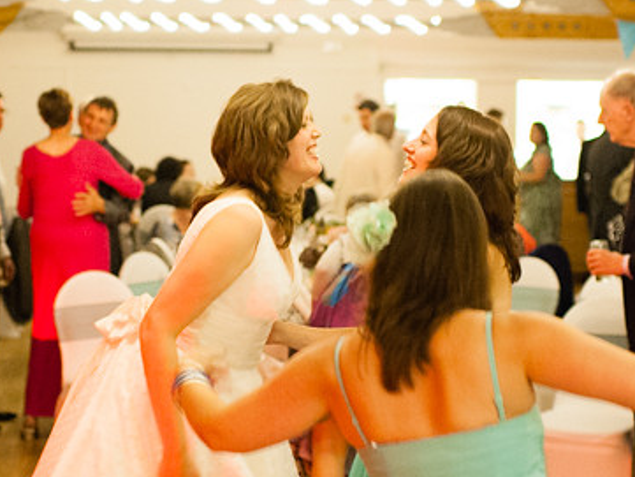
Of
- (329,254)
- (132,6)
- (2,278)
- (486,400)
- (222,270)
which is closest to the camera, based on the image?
(486,400)

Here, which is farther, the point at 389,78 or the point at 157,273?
the point at 389,78

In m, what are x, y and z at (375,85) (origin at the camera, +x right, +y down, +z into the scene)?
(0.63, -1.67, 15.84)

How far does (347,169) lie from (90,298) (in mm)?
3366

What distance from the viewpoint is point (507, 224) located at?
3038mm

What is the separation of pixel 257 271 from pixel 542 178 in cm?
904

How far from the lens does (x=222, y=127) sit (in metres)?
2.67

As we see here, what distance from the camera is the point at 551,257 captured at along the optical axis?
6.27 m

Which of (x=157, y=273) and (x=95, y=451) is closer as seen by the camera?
(x=95, y=451)

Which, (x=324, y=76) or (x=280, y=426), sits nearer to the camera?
(x=280, y=426)

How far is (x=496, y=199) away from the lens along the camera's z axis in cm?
304

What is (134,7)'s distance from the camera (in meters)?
15.3

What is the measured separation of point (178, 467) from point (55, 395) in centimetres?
407

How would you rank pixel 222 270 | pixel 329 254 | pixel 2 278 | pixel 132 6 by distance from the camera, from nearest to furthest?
pixel 222 270, pixel 329 254, pixel 2 278, pixel 132 6

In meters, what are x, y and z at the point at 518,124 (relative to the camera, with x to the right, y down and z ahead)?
(2.22, -1.27, 16.19)

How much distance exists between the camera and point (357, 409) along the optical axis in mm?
2031

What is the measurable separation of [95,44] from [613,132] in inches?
452

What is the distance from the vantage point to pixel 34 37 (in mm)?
15469

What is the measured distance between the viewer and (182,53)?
1565 centimetres

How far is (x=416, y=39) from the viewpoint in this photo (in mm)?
15900

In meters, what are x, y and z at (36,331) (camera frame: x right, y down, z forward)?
(-1.28, 0.42, 6.49)

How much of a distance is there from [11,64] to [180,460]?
13.6 meters

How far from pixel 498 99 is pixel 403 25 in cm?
301
